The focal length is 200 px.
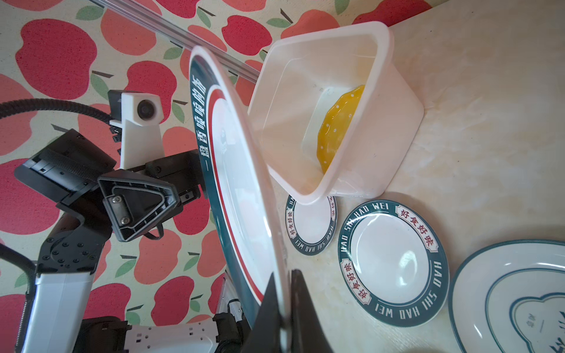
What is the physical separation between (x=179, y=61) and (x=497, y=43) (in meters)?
0.782

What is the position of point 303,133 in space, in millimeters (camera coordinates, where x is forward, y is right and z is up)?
(570, 50, 95)

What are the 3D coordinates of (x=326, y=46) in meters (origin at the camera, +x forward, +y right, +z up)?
(0.324, 0.067, 0.189)

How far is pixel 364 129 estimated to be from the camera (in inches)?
9.72

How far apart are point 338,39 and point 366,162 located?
0.169 meters

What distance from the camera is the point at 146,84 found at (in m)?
0.621

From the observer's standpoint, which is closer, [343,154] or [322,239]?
[343,154]

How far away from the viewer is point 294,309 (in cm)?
7.1

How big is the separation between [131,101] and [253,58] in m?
0.582

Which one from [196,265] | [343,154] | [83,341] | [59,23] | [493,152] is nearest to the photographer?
[343,154]

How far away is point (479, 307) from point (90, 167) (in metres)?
0.504

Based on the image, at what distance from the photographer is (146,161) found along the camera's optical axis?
24.0cm

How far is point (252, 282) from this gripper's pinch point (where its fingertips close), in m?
0.078

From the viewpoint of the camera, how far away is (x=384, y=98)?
247 millimetres

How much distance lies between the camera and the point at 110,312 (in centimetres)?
63.3

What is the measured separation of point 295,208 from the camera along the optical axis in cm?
55.4

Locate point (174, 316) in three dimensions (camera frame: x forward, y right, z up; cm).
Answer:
(74.9, -42.5, -52.8)

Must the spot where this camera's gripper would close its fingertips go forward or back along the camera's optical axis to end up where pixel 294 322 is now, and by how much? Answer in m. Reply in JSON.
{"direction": "back", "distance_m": 0.028}

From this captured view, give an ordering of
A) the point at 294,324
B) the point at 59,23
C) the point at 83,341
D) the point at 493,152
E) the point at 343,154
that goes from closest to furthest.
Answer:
the point at 294,324 < the point at 343,154 < the point at 493,152 < the point at 83,341 < the point at 59,23

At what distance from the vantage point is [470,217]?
0.873 ft

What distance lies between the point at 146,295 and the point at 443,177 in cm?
91.2

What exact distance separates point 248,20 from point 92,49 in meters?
0.439

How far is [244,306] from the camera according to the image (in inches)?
6.88

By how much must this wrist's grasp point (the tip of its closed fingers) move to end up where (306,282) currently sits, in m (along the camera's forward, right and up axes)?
(0.381, 0.050, -0.206)

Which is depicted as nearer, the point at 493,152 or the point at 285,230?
the point at 493,152

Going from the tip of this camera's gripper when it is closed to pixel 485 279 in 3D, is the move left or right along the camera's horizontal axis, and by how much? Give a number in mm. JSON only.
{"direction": "right", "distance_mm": 242}
